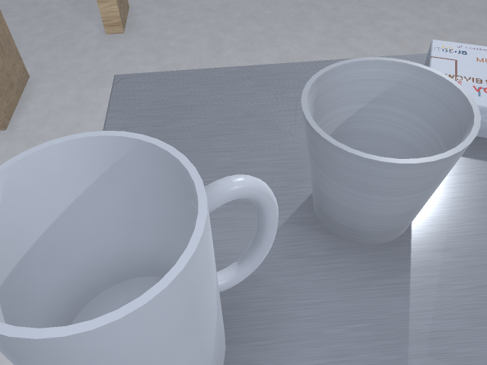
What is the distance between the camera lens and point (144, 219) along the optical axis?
0.699 ft

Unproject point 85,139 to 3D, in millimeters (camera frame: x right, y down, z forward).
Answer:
(-62, -17, 176)

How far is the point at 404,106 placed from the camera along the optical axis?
268mm

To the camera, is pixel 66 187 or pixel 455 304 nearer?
pixel 66 187

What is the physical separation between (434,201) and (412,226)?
2.8cm

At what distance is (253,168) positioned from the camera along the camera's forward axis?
31.4cm

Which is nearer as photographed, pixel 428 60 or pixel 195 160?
pixel 195 160

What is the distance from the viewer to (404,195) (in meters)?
0.222

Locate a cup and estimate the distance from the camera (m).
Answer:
(383, 126), 0.282 m

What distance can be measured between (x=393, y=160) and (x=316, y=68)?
0.719ft

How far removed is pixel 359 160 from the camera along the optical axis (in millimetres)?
206

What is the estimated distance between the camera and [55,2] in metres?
2.373

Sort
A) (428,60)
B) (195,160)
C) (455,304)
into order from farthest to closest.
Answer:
1. (428,60)
2. (195,160)
3. (455,304)

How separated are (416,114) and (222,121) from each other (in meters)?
0.148

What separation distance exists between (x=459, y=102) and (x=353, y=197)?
0.077m

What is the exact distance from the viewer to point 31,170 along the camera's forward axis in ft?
0.569

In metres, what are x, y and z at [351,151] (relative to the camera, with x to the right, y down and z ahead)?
(0.050, -0.014, 0.205)

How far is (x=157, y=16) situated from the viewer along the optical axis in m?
2.234
